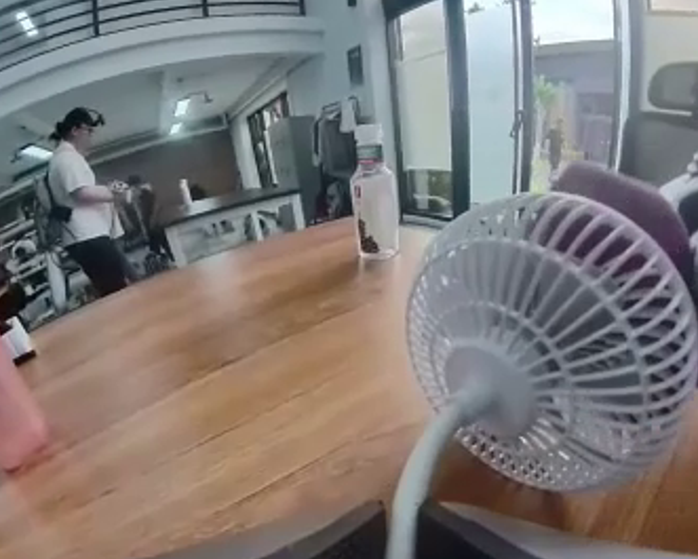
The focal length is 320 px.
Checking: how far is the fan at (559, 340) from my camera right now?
0.104 metres
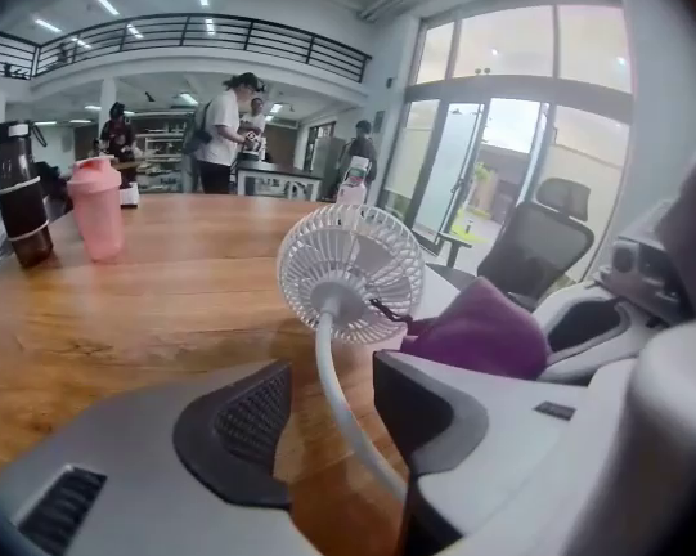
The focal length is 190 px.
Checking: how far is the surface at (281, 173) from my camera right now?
1.537 metres
